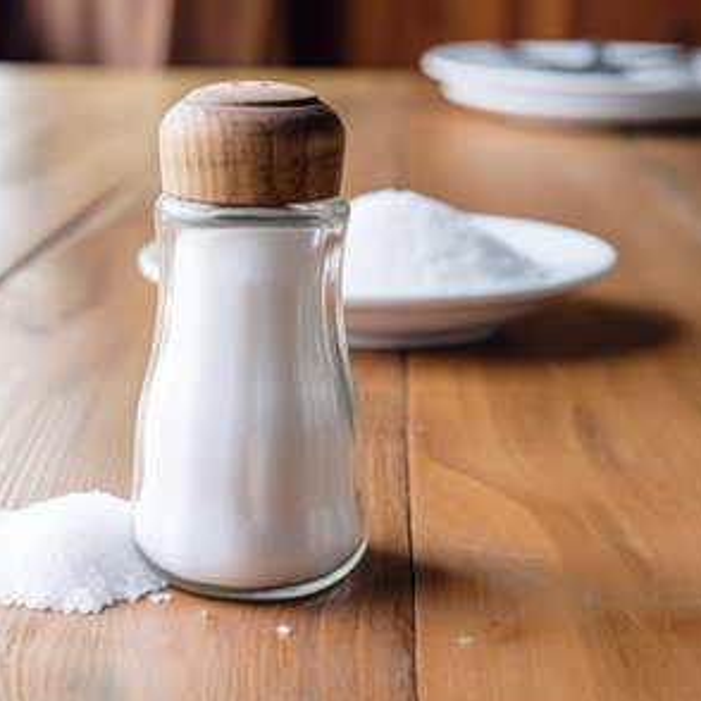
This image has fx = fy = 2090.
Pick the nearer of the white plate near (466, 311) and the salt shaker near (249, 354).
The salt shaker is closest.
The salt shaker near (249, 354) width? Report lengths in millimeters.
Just about 41 mm.
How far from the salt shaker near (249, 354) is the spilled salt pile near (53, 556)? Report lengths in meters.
It's about 0.063 m.
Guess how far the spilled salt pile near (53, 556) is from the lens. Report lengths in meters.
Depth: 0.456 m.
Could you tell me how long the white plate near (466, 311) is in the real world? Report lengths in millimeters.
around 138 mm
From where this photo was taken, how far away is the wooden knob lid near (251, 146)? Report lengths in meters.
It's roughly 0.420 m from the lens.
